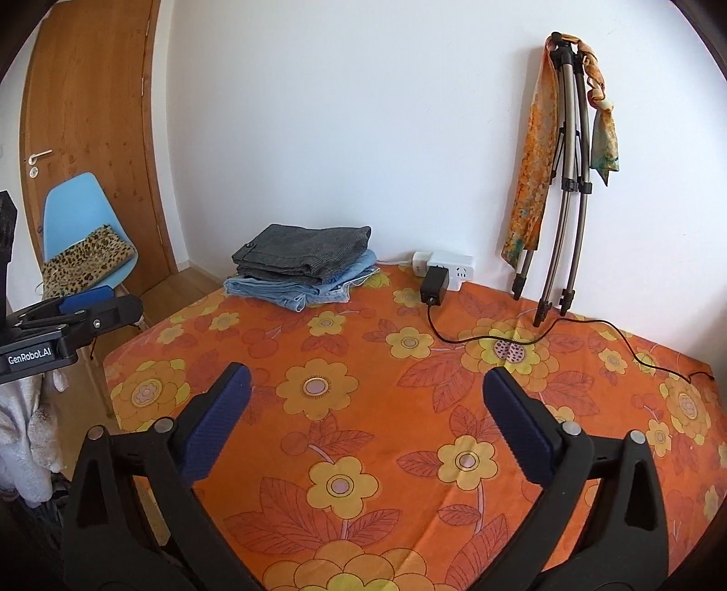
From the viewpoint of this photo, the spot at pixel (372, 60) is 45.5 centimetres away.
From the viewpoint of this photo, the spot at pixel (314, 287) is 47.0 centimetres away.
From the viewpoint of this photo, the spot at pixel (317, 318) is 47.8 centimetres away.
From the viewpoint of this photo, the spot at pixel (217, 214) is 109.1 centimetres away.
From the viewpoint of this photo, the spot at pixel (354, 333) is 43.7 centimetres away.
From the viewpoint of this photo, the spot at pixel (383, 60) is 44.3 centimetres away.
